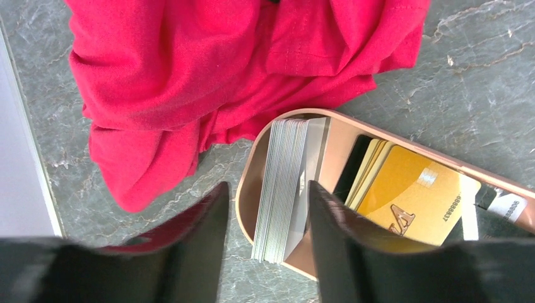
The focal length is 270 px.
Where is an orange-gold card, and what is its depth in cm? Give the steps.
Position in the image: (417, 195)
Endpoints: (375, 178), (459, 217)
Span in the image = sqrt((459 - 375)**2 + (217 - 178)**2) = 93 px
True span ~ 5.4 cm
Distance from the camera = focal length * true span / span in the image = 270 * 5.4 / 93 = 15.7 cm
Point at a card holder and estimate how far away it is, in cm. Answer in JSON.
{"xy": [337, 161], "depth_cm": 19.4}
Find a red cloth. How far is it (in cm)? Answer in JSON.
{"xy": [192, 67], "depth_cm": 12.6}
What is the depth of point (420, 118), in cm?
17.8
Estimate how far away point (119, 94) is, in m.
0.122
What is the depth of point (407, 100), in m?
0.178
